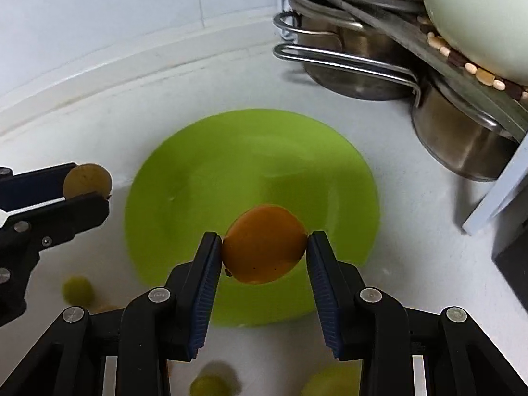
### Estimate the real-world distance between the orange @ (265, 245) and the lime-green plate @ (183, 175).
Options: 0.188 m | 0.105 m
0.188 m

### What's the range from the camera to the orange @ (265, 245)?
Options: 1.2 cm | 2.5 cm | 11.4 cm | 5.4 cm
11.4 cm

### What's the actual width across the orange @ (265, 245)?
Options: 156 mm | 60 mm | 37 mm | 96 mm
37 mm

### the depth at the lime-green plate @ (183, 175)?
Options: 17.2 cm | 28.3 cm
28.3 cm

